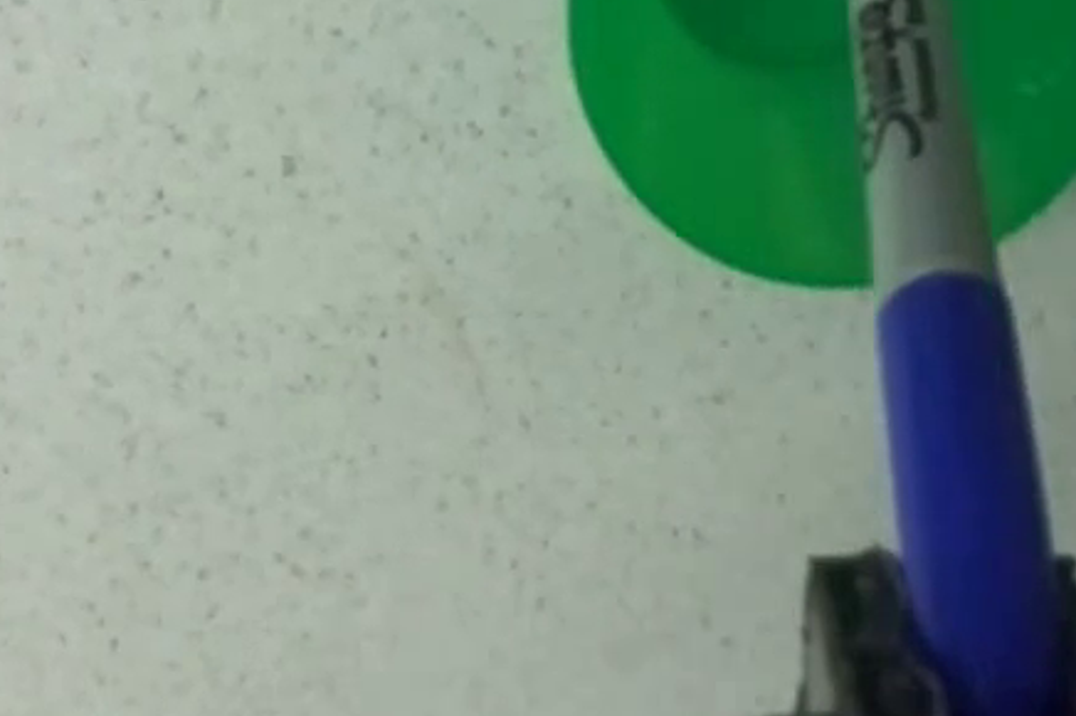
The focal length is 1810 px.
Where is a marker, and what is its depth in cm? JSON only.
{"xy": [943, 322], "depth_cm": 16.8}
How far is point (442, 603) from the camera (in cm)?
36.4
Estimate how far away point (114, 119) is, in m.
0.32
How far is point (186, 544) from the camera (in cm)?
35.6
